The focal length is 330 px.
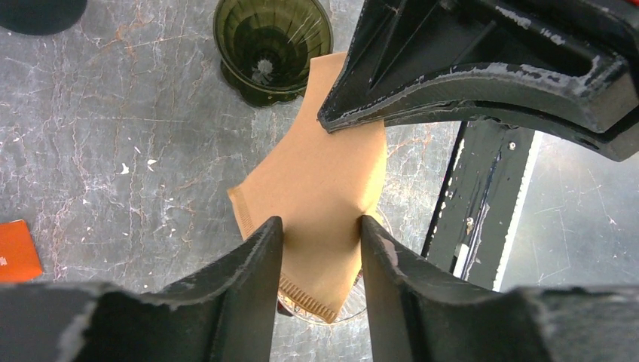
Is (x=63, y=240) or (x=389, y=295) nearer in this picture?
(x=389, y=295)

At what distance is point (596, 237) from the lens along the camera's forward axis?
502 millimetres

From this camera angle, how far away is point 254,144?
358mm

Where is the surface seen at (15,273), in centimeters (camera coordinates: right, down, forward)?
(-25.2, 7.4, 26.4)

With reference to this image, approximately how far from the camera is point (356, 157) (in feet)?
0.486

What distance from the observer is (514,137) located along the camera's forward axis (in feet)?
1.508

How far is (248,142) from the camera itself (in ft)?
1.170

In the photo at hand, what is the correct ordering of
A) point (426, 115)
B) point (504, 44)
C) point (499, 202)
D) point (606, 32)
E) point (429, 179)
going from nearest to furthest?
point (606, 32), point (504, 44), point (426, 115), point (429, 179), point (499, 202)

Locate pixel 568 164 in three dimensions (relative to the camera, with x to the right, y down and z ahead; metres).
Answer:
(0.370, -0.026, 0.490)

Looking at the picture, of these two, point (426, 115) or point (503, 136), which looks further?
point (503, 136)

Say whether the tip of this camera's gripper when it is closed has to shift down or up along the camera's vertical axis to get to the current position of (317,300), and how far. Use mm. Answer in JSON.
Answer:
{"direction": "down", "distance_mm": 33}

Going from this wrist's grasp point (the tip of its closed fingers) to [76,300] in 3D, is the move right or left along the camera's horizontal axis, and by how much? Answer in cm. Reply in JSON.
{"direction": "left", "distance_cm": 2.3}

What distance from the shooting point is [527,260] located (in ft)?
1.518

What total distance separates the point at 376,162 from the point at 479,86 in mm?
60

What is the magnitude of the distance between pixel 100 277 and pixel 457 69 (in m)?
0.358

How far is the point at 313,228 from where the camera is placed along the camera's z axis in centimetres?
14.6

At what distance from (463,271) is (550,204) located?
17.9 centimetres

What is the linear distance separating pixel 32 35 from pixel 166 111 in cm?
13.0

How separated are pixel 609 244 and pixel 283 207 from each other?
1.949 feet

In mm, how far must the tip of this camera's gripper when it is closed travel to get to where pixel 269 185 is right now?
37

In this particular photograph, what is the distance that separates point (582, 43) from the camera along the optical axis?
6.9 centimetres

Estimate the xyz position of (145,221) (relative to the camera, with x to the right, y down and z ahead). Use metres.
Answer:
(-0.180, 0.039, 0.325)

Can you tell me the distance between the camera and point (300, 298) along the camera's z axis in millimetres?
144

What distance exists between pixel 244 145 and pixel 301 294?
0.797 ft

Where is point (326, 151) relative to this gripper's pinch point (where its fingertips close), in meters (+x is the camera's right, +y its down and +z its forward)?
(0.003, -0.033, 0.009)

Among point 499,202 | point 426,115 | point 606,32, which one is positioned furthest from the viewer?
point 499,202
